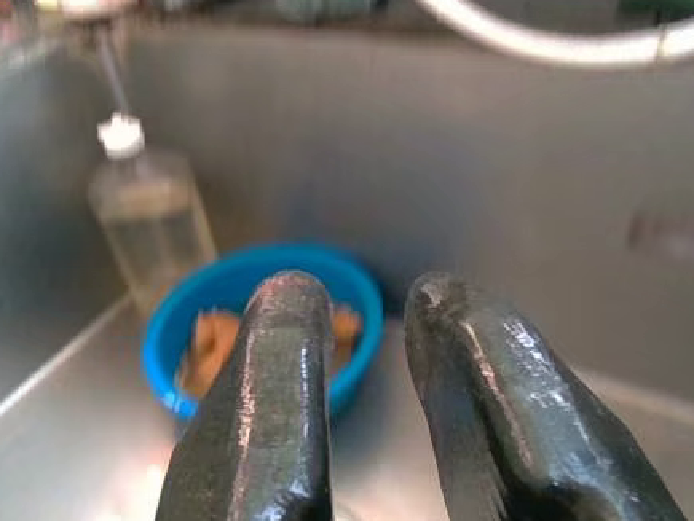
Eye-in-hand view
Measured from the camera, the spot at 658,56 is 28.2 cm away.
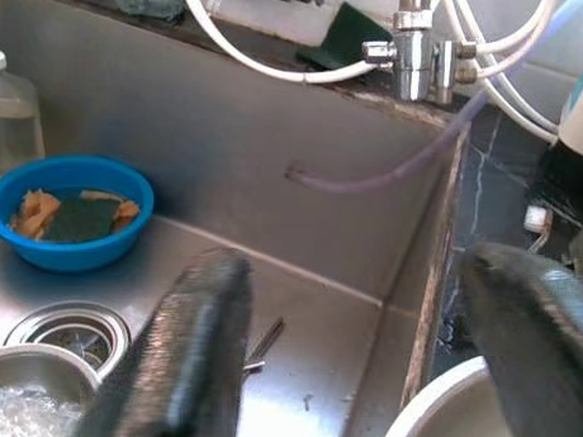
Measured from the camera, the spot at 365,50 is 30.7 cm away.
